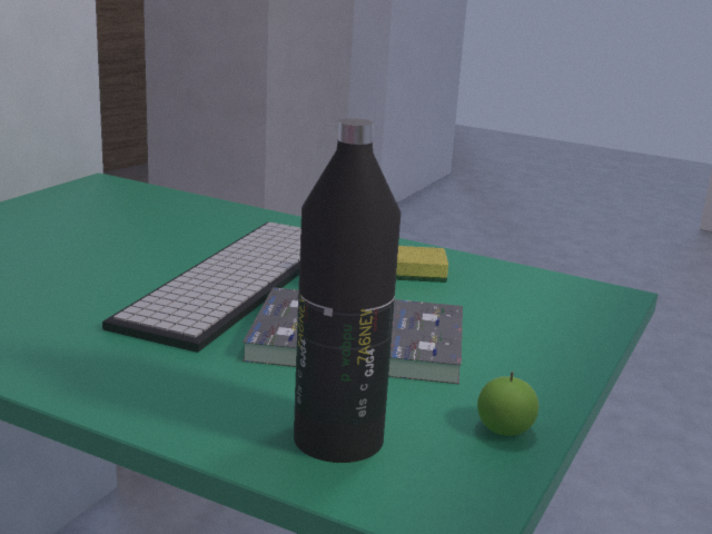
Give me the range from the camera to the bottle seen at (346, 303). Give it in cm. Approx. 79.0 cm
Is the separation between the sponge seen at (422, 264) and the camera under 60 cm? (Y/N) N
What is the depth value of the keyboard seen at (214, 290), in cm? Approx. 117.1 cm
